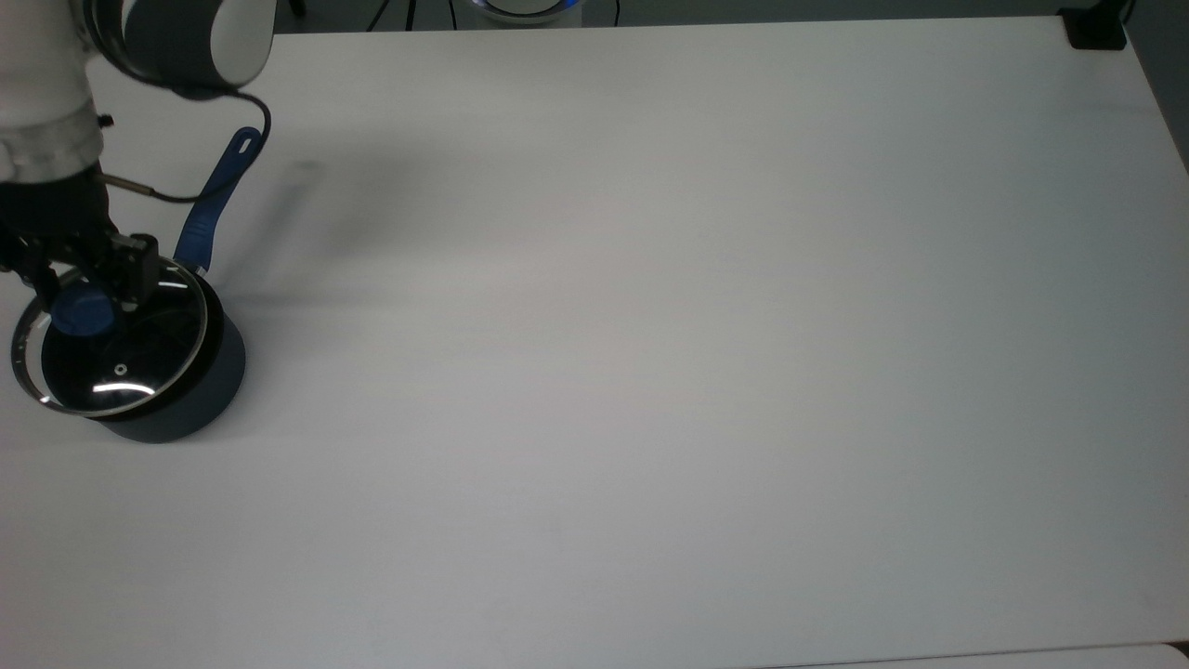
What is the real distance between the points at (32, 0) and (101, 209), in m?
0.175
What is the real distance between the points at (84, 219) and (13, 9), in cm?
17.2
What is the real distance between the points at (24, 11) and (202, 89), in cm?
10.6
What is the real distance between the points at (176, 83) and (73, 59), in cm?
7.2
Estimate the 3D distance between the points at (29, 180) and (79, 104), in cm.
6.4
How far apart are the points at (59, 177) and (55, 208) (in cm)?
3.3
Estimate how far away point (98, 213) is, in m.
0.641
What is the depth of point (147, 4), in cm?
53.8
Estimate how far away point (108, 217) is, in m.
0.655
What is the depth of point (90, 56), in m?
0.596
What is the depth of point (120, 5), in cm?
54.4
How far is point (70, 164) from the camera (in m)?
0.589
